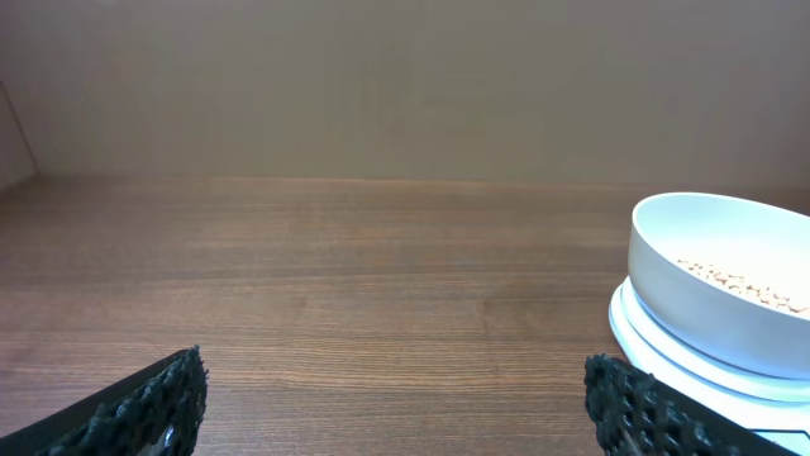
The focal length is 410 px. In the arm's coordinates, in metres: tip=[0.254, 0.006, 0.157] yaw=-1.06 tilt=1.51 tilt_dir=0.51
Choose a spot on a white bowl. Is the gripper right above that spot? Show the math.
White bowl: pixel (735, 233)
Spot straight below the gripper: below the image
Gap right in the image ≈ 0.287 m
Gap up in the image ≈ 0.237 m
Image right, in the arm's axes = (cos(yaw), sin(yaw)) = (cos(-1.06), sin(-1.06)) = (0.489, -0.872)
Image up, in the arm's axes = (-sin(yaw), cos(yaw)) = (0.872, 0.489)
Move = gap right × image right + gap up × image up = 0.287 × (0.489, -0.872) + 0.237 × (0.872, 0.489) = (0.347, -0.134) m
Goal = tip + move = (0.254, 0.006) + (0.347, -0.134) = (0.601, -0.128) m
Length of the move = √(0.347² + (-0.134)²) = 0.372 m
Lined up (within 0.02 m)? 0.372 ≥ 0.02, so no
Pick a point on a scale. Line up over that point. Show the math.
Scale: pixel (763, 400)
Spot straight below the gripper: below the image
Gap right in the image ≈ 0.235 m
Gap up in the image ≈ 0.109 m
Image right, in the arm's axes = (cos(yaw), sin(yaw)) = (cos(-1.06), sin(-1.06)) = (0.489, -0.872)
Image up, in the arm's axes = (-sin(yaw), cos(yaw)) = (0.872, 0.489)
Move = gap right × image right + gap up × image up = 0.235 × (0.489, -0.872) + 0.109 × (0.872, 0.489) = (0.210, -0.152) m
Goal = tip + move = (0.254, 0.006) + (0.210, -0.152) = (0.464, -0.146) m
Length of the move = √(0.210² + (-0.152)²) = 0.259 m
Lined up before moving (within 0.02 m)? 0.259 ≥ 0.02, so no
